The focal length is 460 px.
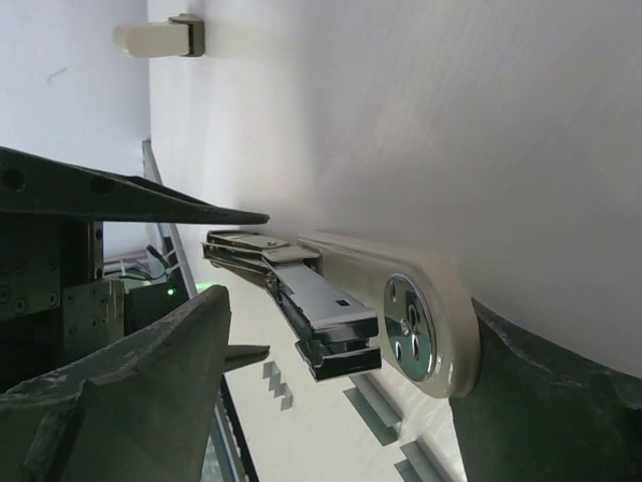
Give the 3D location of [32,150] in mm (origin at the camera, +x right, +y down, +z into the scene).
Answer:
(-452, -142, 735)

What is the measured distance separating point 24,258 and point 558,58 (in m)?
0.191

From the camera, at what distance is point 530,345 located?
0.303 feet

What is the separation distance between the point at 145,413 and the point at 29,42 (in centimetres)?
71.4

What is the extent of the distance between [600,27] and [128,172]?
2.766ft

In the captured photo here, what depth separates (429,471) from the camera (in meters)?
0.181

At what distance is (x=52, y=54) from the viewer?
25.45 inches

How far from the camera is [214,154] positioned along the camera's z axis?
0.401 meters

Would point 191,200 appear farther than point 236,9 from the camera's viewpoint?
No

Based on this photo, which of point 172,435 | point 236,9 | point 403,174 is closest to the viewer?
point 172,435

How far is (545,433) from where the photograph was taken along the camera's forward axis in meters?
0.072

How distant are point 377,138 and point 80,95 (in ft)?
2.207

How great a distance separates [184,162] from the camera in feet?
1.704

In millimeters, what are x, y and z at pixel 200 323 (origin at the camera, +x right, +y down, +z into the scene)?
(-30, 21, 118)

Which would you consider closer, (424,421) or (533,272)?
(533,272)

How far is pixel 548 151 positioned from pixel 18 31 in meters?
0.718

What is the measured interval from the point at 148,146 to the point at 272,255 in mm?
672

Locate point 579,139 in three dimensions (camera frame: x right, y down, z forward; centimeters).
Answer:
(6.1, -2.4, 10.6)

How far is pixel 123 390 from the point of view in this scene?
0.247ft

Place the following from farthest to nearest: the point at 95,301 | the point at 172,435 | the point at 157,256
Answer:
the point at 157,256 → the point at 95,301 → the point at 172,435

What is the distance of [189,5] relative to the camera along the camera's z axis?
39.9 cm

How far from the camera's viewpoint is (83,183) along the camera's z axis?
178 mm

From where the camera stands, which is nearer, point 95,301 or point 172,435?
point 172,435
